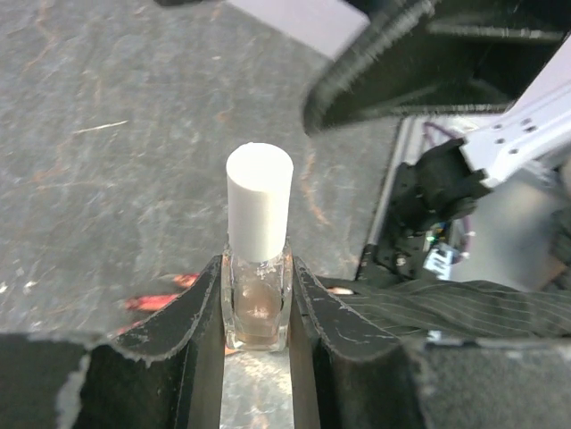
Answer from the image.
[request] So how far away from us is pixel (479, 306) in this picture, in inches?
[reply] 19.8 inches.
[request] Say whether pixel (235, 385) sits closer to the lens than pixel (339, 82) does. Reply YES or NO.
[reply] NO.
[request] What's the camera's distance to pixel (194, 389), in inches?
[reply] 2.4 inches.
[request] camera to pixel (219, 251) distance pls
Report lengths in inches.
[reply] 18.5 inches.
